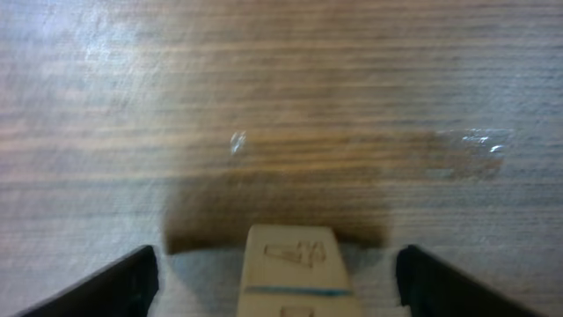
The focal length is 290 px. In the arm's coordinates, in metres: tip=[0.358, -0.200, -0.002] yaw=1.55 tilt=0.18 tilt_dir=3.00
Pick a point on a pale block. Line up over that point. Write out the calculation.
Pale block: at (289, 261)
Going straight down, the gripper lands at: (279, 245)
Error right in the image ≈ 0.003 m
Error up in the image ≈ 0.008 m, ignoring height (the point only appears below the landing spot because of the viewpoint)
Image right, in the arm's axes = (cos(yaw), sin(yaw)) = (cos(1.55), sin(1.55)) = (0.021, 1.000)
Image up, in the arm's axes = (-sin(yaw), cos(yaw)) = (-1.000, 0.021)
Move = error right × image right + error up × image up = 0.003 × (0.021, 1.000) + 0.008 × (-1.000, 0.021) = (-0.008, 0.003) m
Goal = tip + move = (0.358, -0.200) + (-0.008, 0.003) = (0.350, -0.197) m
Distance to move = √((-0.008)² + 0.003²) = 0.009 m
Lined up to begin with (within 0.02 m)? 0.009 < 0.02, so yes
